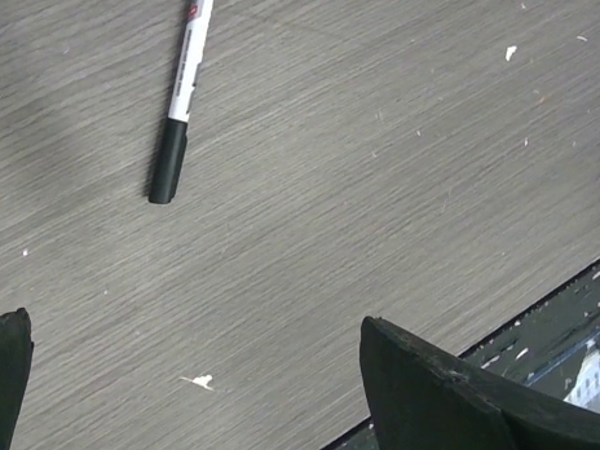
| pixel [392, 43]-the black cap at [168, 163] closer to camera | black cap at [168, 163] |
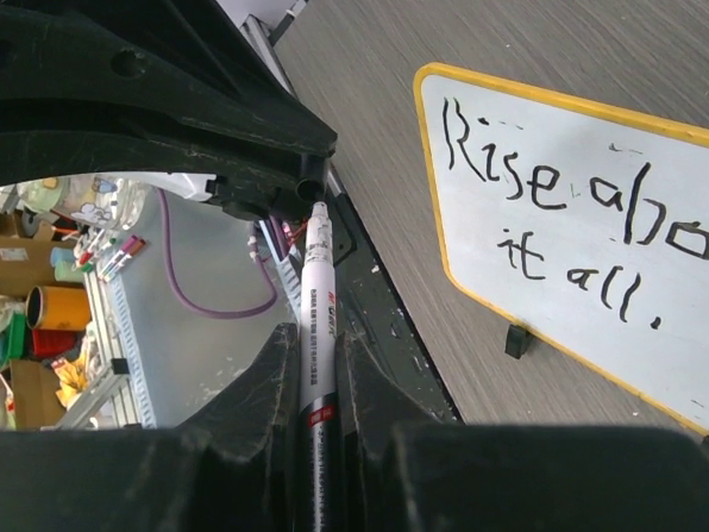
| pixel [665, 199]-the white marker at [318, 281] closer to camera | white marker at [318, 281] |
